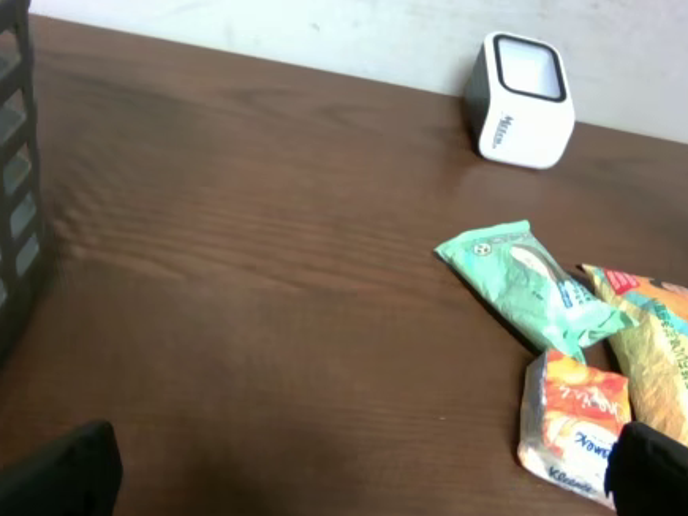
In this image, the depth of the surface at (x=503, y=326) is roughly 33.2 centimeters.
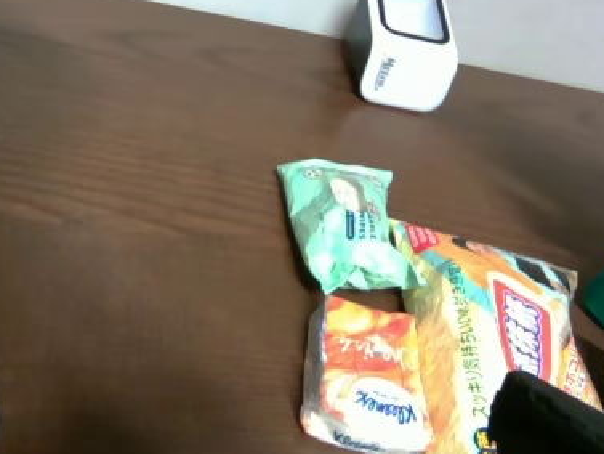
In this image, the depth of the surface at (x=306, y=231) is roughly 32.2 centimeters.
